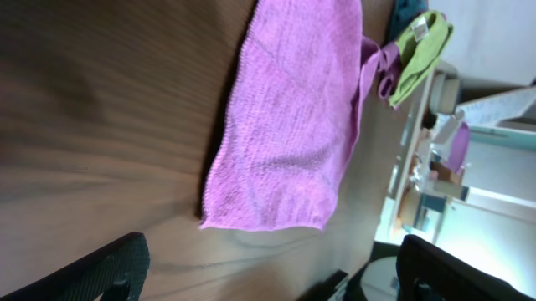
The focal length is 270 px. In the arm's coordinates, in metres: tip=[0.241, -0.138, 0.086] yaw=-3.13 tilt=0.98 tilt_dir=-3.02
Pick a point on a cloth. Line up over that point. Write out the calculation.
Cloth: at (310, 58)
Going straight down, the gripper lands at: (119, 176)
Error right in the picture ~ 0.207 m
Error up in the picture ~ 0.056 m
Picture right, in the arm's axes = (cos(yaw), sin(yaw)) = (cos(-3.13), sin(-3.13)) = (-1.000, -0.012)
Picture up, in the arm's axes = (-sin(yaw), cos(yaw)) = (0.012, -1.000)
Move = error right * picture right + error up * picture up = 0.207 * (-1.000, -0.012) + 0.056 * (0.012, -1.000) = (-0.206, -0.058) m
New position = tip + move = (0.241, -0.138) + (-0.206, -0.058) = (0.035, -0.196) m
Length of the move = sqrt((-0.206)**2 + (-0.058)**2) = 0.214 m
Lined up before moving (within 0.02 m)? 0.214 >= 0.02, so no
